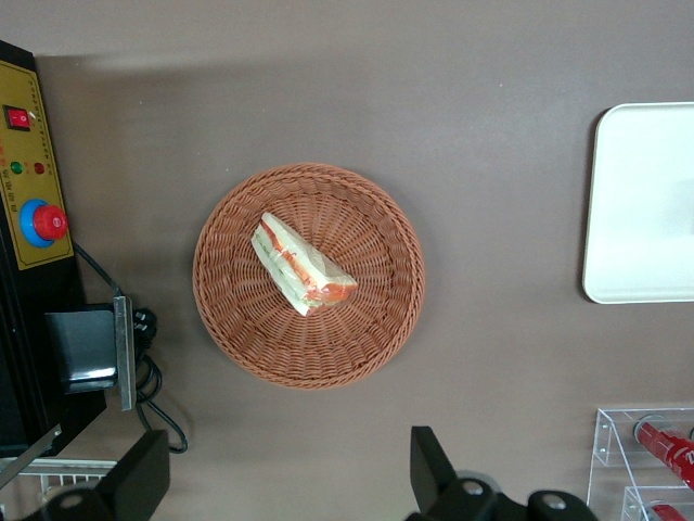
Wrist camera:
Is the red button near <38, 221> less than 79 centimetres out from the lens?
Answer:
Yes.
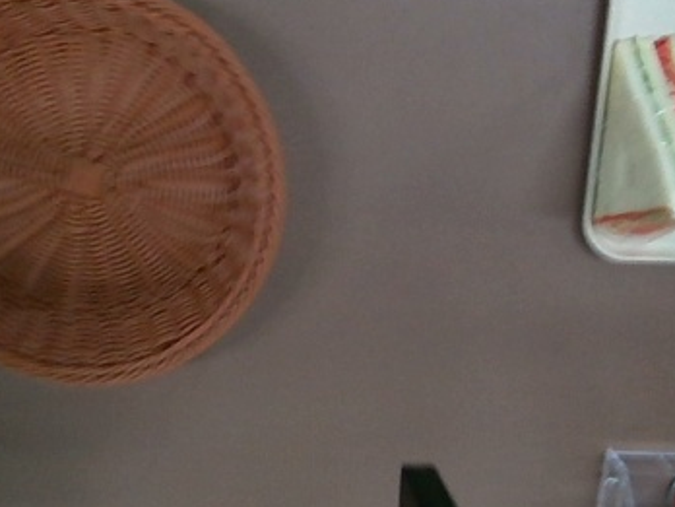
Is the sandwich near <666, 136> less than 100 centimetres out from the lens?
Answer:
Yes.
